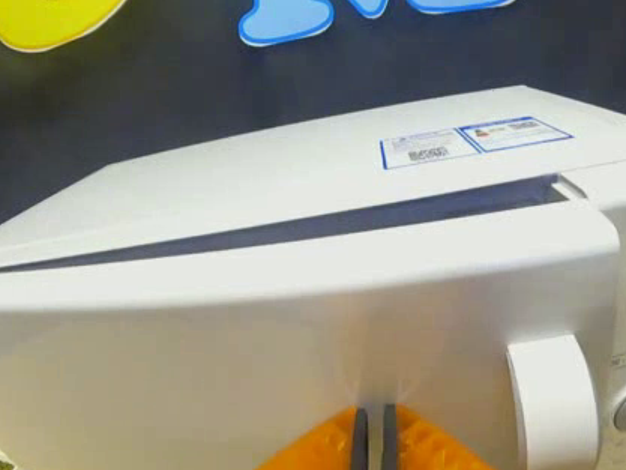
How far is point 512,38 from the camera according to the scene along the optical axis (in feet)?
1.657

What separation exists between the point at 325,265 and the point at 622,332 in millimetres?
104

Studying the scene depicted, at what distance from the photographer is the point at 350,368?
133 mm

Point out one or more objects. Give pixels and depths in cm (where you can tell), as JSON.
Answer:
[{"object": "microwave", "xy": [313, 319], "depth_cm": 12.7}, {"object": "vertical door handle", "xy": [553, 425]}]

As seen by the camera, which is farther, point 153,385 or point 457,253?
point 153,385

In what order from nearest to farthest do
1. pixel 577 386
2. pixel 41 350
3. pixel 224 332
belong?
pixel 577 386, pixel 224 332, pixel 41 350

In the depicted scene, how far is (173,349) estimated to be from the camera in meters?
0.140

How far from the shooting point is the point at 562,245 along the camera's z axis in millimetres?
111

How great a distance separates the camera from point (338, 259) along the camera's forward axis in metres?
0.127

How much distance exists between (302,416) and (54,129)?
610 mm

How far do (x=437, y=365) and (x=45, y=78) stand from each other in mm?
658

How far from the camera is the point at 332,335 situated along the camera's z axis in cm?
12.9

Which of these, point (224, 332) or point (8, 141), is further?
point (8, 141)

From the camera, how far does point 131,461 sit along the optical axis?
183mm

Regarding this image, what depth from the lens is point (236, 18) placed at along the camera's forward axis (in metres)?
0.533

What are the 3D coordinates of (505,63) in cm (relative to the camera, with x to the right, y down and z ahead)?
(22.3, -23.5, 51.9)

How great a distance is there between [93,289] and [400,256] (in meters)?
0.093

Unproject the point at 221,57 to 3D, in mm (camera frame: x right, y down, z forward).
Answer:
(-117, -242, 553)
